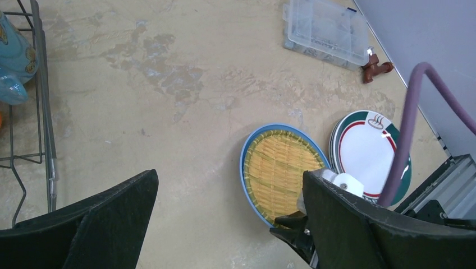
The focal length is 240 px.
<question>Turning the photo upside down by spinning it 180 degrees, on which side would the rack @ (44, 153) appear, right or left?</question>
<answer>right</answer>
<question>Gust hitting the blue mug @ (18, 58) on its centre-facing side: would it move left or right in the photo?</question>
<answer>left</answer>
